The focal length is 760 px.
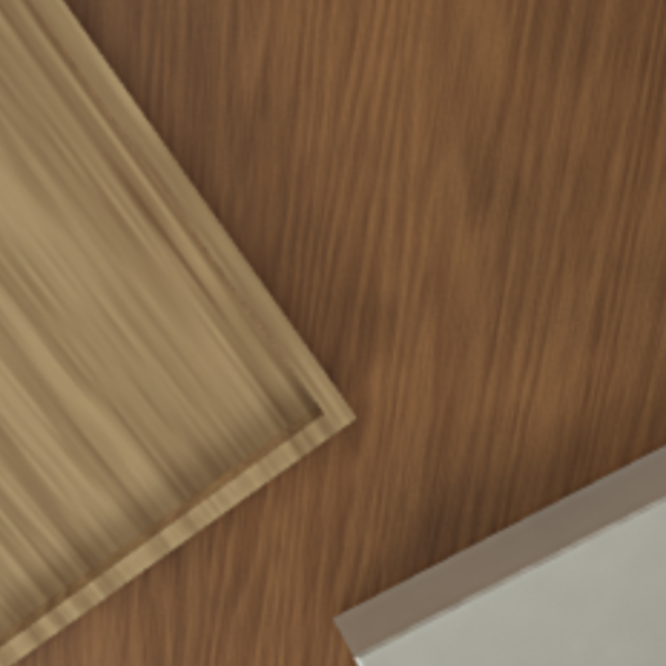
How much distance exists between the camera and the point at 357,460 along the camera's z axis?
7.57 inches

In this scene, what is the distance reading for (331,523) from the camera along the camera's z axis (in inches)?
7.57

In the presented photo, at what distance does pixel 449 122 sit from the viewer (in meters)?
0.190

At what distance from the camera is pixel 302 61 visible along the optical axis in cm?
18.0

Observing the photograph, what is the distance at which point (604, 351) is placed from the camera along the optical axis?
0.674 ft
